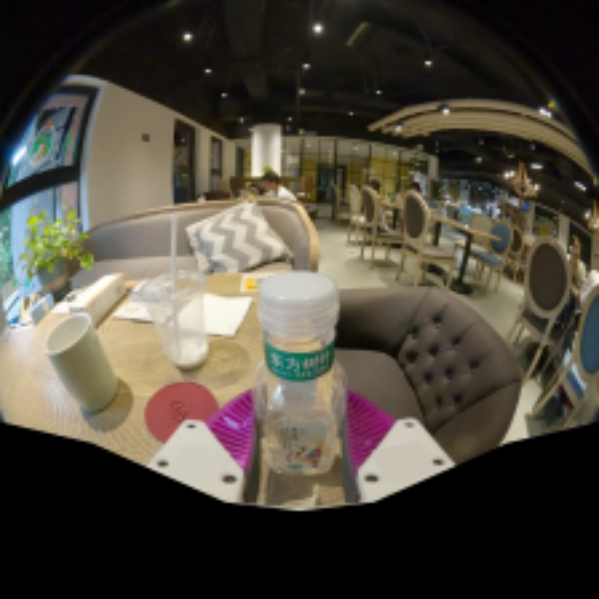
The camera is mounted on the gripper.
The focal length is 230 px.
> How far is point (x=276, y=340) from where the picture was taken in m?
I'd say 0.10m.
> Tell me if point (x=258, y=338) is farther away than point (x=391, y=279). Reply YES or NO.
NO
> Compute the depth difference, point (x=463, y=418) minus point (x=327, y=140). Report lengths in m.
Looks like -4.74m.
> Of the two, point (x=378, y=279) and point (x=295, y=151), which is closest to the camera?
The nearer one is point (x=378, y=279).
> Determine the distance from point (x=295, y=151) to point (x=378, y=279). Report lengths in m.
Looks like 4.64m.
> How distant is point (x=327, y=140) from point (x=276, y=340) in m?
6.52m
